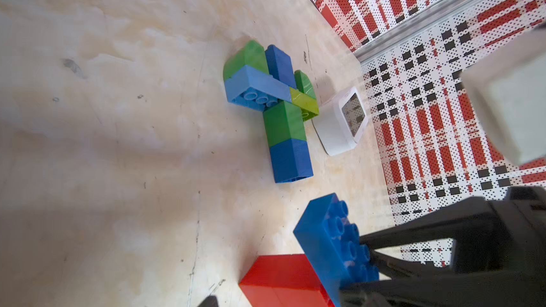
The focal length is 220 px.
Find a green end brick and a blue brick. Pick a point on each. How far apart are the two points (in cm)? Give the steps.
Green end brick: pixel (283, 120), depth: about 22.7 cm
Blue brick: pixel (289, 153), depth: about 22.4 cm
Difference in the image plane: about 3.4 cm
Depth difference = 22.7 - 22.4 = 0.3 cm
Straight-line distance = sqrt(difference in the image plane^2 + depth difference^2) = sqrt(3.4^2 + 0.3^2) = 3.4 cm
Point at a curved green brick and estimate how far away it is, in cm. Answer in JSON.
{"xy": [304, 85], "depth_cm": 27.1}
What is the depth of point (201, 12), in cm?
20.0
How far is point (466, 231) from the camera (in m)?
0.114
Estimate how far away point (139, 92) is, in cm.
14.4
